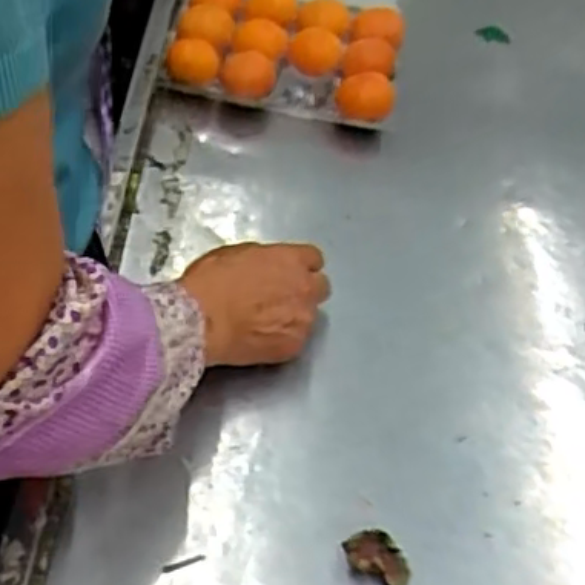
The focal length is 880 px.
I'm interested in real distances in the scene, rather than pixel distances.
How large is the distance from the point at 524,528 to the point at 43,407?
360 millimetres

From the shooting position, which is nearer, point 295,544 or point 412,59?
point 295,544

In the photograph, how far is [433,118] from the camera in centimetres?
79.7

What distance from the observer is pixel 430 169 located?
769mm

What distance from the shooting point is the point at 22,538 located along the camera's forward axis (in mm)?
496

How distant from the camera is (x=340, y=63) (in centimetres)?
81.7

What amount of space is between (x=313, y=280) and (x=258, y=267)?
0.176ft

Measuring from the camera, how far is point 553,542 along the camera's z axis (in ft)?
1.86

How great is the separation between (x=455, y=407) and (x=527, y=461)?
58 millimetres

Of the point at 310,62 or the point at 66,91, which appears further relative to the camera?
the point at 310,62

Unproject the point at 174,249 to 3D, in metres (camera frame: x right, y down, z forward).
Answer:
(-0.094, -0.034, 0.693)

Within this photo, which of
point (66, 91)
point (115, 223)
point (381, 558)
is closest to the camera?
point (66, 91)

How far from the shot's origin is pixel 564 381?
2.134ft

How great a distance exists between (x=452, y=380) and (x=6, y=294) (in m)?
0.39

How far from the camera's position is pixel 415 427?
0.61 metres

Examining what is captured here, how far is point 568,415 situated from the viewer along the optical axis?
2.081ft

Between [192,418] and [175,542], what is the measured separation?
0.306 feet

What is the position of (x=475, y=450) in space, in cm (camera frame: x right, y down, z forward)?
(12.3, 10.7, 60.5)

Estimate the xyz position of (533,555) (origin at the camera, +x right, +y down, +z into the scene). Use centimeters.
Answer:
(14.9, 16.4, 56.0)

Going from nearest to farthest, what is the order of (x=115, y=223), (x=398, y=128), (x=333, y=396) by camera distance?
1. (x=333, y=396)
2. (x=115, y=223)
3. (x=398, y=128)

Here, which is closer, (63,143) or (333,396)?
(63,143)

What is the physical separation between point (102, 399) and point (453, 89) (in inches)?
21.48

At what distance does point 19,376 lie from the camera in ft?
1.03
